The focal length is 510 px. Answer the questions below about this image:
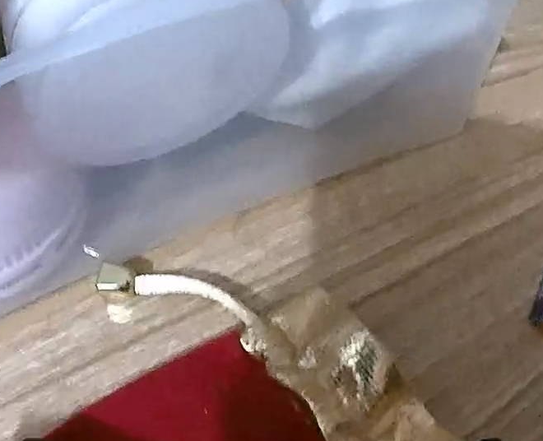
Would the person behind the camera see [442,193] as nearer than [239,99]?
No

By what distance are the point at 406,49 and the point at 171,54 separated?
67 mm

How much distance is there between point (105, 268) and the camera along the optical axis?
138 mm

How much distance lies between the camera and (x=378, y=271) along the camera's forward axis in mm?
139

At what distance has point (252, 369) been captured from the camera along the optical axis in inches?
4.65

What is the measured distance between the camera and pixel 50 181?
104mm

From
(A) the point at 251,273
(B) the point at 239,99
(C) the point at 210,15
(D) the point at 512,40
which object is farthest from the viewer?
(D) the point at 512,40

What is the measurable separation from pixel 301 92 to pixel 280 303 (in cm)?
5.5

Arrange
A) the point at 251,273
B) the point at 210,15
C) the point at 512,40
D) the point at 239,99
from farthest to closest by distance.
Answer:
the point at 512,40 > the point at 251,273 > the point at 239,99 > the point at 210,15

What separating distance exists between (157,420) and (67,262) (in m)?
0.050

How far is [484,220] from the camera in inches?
5.97

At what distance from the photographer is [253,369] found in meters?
0.118

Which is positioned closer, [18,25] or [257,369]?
[18,25]

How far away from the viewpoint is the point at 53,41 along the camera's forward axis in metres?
0.080

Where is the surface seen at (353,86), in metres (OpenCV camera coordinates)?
(0.022, -0.036, 0.132)

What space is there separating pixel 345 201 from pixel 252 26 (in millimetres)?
71

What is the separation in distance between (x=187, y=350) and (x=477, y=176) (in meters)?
0.111

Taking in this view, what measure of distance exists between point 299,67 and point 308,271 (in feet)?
0.183

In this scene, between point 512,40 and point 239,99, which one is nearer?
point 239,99

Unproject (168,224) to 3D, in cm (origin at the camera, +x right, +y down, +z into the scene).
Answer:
(-2.9, 0.1, 13.9)

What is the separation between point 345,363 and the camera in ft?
0.365

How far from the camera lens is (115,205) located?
0.402 feet

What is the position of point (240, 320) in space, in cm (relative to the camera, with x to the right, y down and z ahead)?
(-0.8, 2.6, 12.9)
